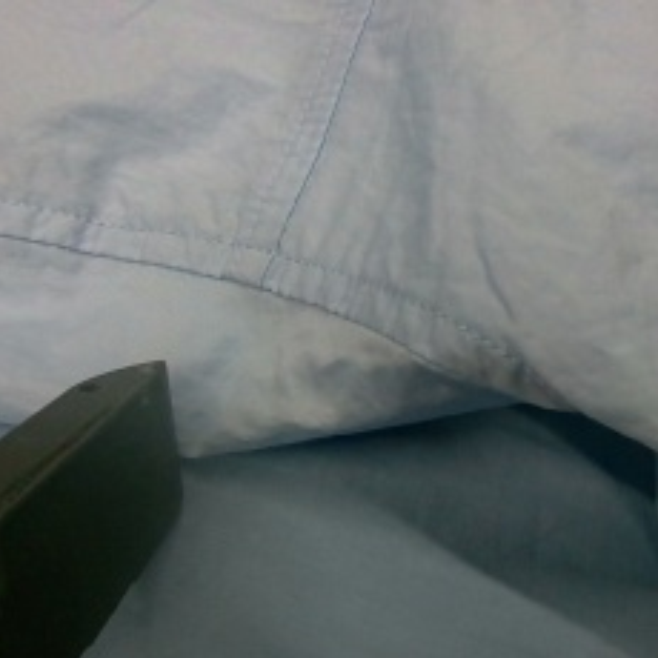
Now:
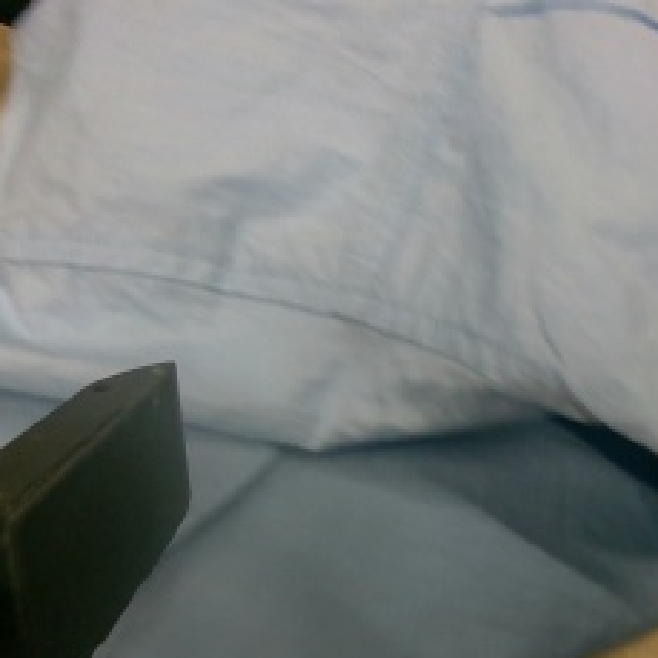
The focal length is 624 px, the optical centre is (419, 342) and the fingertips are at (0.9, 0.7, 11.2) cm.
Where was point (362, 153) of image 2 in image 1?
[270, 73]
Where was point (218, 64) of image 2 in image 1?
out of view
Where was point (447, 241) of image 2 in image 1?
[370, 173]
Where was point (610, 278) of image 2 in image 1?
[585, 203]
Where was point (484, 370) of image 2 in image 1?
[413, 341]
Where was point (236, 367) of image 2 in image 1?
[98, 349]
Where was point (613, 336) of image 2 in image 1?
[591, 285]
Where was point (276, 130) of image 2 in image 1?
[159, 46]
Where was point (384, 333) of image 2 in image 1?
[288, 298]
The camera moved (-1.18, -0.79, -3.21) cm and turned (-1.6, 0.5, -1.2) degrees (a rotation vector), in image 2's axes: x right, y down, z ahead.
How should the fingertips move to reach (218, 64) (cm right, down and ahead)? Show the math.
Same point in image 1: out of view, so can't triangulate
Estimated depth ≈ 15.8 cm
Right of the camera = (x − centre x) × depth ÷ focal length = (218 − 419) × 15.8 ÷ 624 = -5.1 cm
Down from the camera = (y − centre y) × depth ÷ focal length = (64 − 342) × 15.8 ÷ 624 = -7.0 cm
From the fingertips = (right, down, depth) − fingertips = (-5.1, -7.0, 15.8) − (0.9, 0.7, 11.2) = (-6.0, -7.7, 4.6) cm
Between the fingers? no
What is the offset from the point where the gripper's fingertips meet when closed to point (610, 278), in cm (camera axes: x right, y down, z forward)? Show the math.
Same point in image 1: (585, 203)
Lens distortion: small
With the camera's turn undone = (585, 203) rotated by (1.6, -0.5, 1.2) degrees = (583, 188)
Parallax in y = 188 − 278 = -90 px
Pixels from centre = 188 − 342 = -154 px
Depth = (focal length × move down − pixels from centre × move ahead) ÷ parallax = (624 × (-0.79) − (-154) × (-3.21)) ÷ (-90) = (-492.96 − 494.34) ÷ (-90) = -987.3 ÷ (-90) = 11.0 cm
Right of the camera = (x − centre x) × depth ÷ focal length = (610 − 419) × 11.0 ÷ 624 = 3.4 cm
Down from the camera = (y − centre y) × depth ÷ focal length = (278 − 342) × 11.0 ÷ 624 = -1.1 cm
From the fingertips = (right, down, depth) − fingertips = (3.4, -1.1, 11.0) − (0.9, 0.7, 11.2) = (2.5, -1.8, -0.2) cm
Between the fingers? maybe
